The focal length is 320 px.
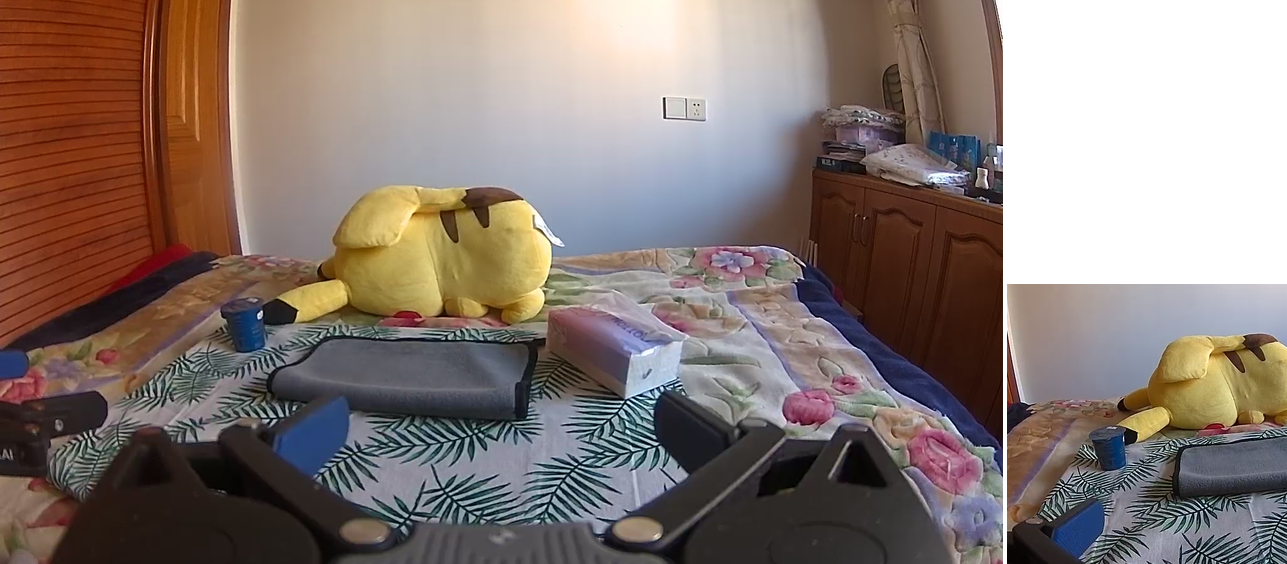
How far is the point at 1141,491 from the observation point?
0.500 metres

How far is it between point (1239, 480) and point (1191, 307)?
141.3 centimetres

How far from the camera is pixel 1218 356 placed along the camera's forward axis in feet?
2.478

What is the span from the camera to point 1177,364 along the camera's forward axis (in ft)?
2.333

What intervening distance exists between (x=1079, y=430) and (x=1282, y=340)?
1.307 m

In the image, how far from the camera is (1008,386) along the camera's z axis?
1839mm

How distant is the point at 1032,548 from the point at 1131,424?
2.021ft

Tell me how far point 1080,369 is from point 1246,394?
4.375ft

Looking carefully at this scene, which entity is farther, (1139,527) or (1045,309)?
(1045,309)

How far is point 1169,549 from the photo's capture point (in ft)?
1.175

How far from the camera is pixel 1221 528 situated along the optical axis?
0.376 meters

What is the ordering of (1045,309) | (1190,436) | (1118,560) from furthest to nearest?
1. (1045,309)
2. (1190,436)
3. (1118,560)

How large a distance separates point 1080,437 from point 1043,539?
2.374 ft

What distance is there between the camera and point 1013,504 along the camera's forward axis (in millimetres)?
527

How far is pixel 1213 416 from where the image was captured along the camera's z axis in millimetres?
730

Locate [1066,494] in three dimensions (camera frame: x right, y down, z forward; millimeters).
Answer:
(-137, 115, 514)

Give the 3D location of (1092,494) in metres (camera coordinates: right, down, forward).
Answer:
(-0.090, 0.113, 0.511)

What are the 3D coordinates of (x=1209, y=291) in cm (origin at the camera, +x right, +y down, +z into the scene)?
(31.7, -72.0, 161.2)

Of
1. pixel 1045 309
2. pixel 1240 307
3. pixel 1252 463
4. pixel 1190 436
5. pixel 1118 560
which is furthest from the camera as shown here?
pixel 1045 309

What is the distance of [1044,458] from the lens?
68.1 cm

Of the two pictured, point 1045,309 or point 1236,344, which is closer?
point 1236,344

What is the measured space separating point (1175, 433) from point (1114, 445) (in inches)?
8.27

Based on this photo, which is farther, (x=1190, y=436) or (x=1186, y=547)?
(x=1190, y=436)
